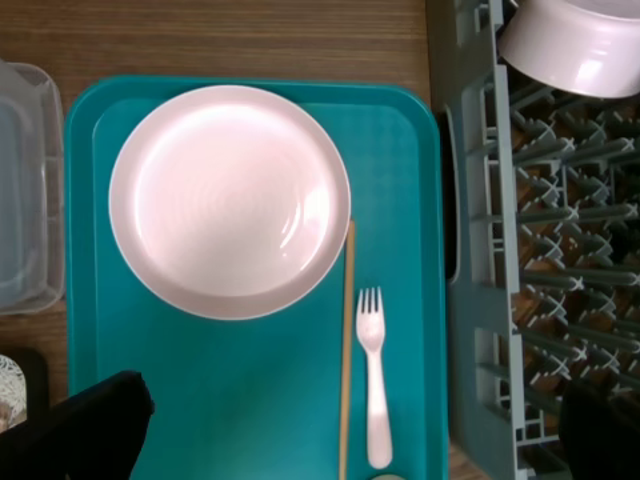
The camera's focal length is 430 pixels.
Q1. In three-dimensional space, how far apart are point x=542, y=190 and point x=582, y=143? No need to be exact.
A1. 6 cm

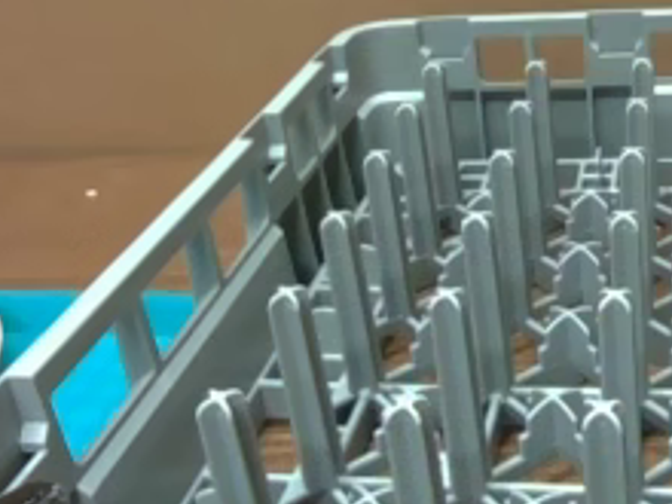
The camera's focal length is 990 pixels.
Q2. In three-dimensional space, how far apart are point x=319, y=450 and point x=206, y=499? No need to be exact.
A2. 4 cm

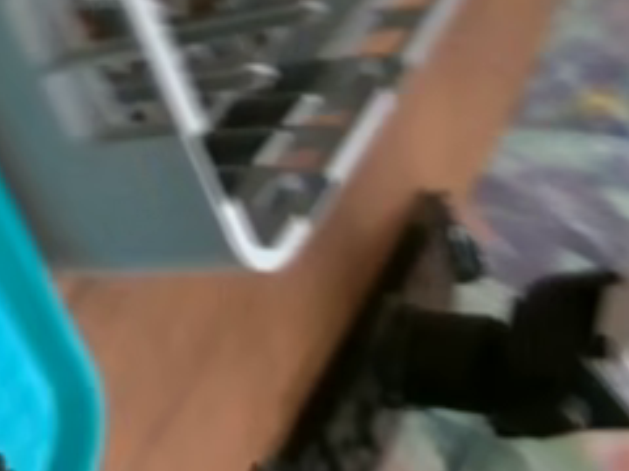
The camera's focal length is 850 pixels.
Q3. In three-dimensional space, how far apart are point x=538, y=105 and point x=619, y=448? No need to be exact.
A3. 53 cm

